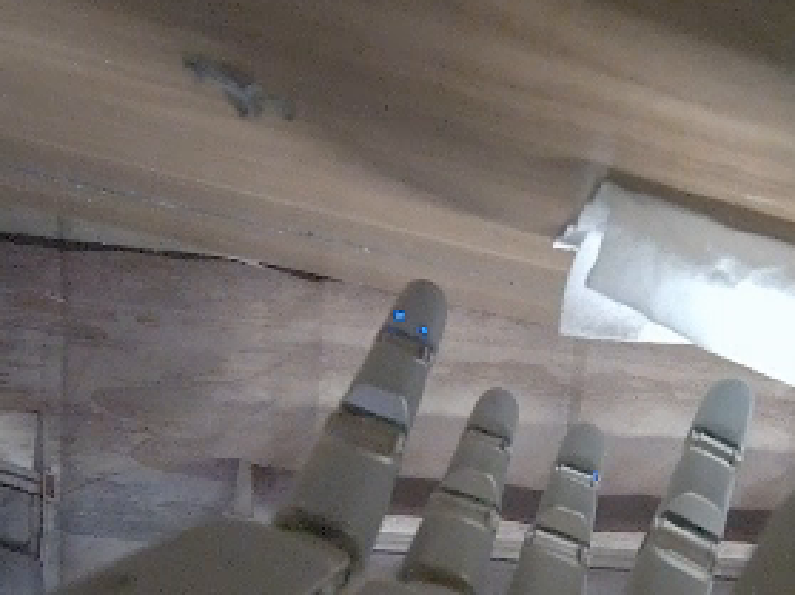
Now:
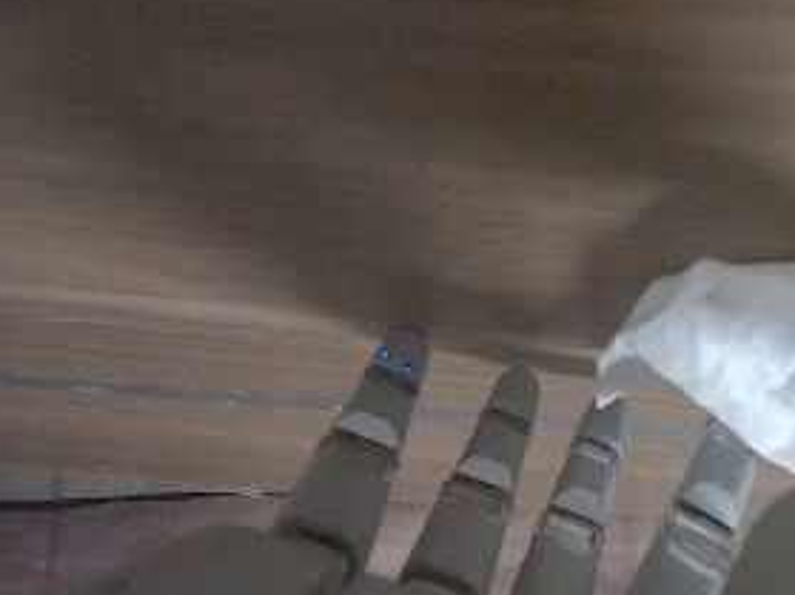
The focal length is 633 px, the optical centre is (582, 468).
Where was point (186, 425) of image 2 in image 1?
[230, 229]
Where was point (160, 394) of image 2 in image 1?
[226, 217]
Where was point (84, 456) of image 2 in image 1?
[113, 221]
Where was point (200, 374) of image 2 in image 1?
[271, 219]
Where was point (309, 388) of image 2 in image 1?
[352, 239]
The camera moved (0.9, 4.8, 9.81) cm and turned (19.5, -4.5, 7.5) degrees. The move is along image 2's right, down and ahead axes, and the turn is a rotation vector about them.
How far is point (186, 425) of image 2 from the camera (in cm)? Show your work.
In image 1: (230, 229)
Lens distortion: small, but non-square pixels can throw off triangulation
Estimated depth ≈ 30.4 cm
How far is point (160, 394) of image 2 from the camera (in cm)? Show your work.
In image 1: (226, 217)
Lens distortion: small, but non-square pixels can throw off triangulation
Estimated depth ≈ 25.5 cm
